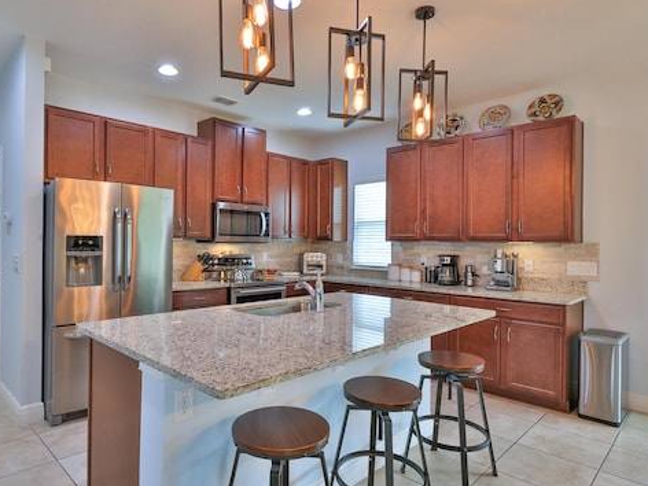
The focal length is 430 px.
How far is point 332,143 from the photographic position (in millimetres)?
5827

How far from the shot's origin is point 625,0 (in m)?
2.63

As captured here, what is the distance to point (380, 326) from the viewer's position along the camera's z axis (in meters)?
2.18

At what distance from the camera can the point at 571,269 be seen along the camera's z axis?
3962mm

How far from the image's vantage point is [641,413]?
11.8 ft

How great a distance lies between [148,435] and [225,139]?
3551mm

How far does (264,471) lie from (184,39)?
2.84 m

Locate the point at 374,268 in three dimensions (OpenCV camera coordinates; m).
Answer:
(0.61, 0.31, 5.37)

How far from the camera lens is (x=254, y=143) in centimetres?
486

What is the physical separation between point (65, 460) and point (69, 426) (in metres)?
0.55

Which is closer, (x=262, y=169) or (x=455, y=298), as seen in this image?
(x=455, y=298)

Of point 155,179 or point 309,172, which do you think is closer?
point 155,179

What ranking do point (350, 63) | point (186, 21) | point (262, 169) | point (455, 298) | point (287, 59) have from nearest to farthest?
point (350, 63) → point (186, 21) → point (287, 59) → point (455, 298) → point (262, 169)

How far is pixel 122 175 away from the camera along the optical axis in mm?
3792

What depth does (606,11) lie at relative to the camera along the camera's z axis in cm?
275

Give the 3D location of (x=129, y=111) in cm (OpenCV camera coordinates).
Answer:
(-193, -130, 410)

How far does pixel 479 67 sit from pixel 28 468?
426 centimetres

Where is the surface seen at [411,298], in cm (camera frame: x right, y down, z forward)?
(84, 54, 425)

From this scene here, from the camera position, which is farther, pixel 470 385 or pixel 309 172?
pixel 309 172

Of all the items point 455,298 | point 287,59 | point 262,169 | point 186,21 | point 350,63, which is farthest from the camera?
point 262,169

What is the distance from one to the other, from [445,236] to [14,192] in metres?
3.84

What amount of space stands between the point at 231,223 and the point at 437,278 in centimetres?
231

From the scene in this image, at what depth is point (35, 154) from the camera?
9.86 feet
